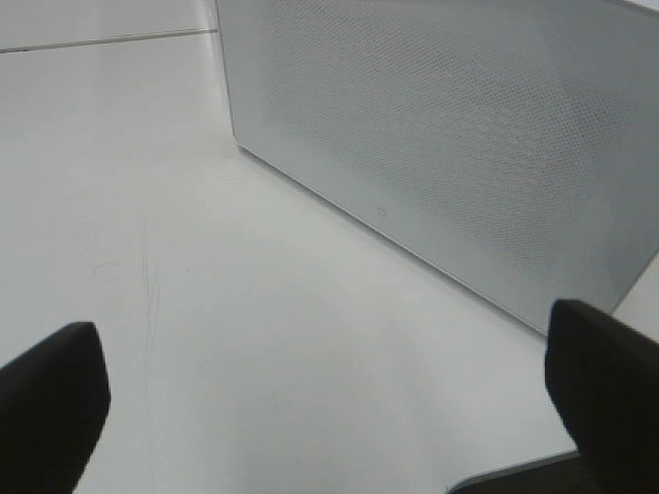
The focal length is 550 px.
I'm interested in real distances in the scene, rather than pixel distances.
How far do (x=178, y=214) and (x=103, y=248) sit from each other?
68 mm

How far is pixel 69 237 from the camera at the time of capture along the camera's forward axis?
0.468m

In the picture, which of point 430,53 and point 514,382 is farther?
point 514,382

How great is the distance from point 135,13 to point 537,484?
2.266ft

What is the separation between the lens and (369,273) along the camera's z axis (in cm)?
45.2

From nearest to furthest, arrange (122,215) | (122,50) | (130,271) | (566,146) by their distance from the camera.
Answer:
(566,146) → (130,271) → (122,215) → (122,50)

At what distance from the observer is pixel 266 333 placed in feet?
1.356

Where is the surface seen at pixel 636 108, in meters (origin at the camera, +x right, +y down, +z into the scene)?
(0.141, -0.064, 0.254)

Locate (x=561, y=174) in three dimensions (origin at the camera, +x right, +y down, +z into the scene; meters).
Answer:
(0.128, -0.040, 0.305)

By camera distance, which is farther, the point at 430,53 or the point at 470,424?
the point at 470,424

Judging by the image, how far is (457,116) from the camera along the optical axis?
32.9cm

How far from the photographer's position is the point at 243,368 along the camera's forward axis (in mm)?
395

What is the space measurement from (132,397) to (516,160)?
0.290 m

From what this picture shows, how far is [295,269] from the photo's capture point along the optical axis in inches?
17.79

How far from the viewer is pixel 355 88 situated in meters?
0.372

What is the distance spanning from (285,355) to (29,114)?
1.292ft

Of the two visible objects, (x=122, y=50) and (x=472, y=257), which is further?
(x=122, y=50)

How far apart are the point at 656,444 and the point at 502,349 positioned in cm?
33.4

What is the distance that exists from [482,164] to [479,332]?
0.462 feet

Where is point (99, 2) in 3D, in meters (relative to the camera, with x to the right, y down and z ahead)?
(-0.309, -0.327, 0.727)

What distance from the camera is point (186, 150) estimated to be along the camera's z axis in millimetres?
543

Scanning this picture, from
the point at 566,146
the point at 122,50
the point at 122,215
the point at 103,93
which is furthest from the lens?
the point at 122,50

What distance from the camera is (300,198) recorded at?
0.504 metres
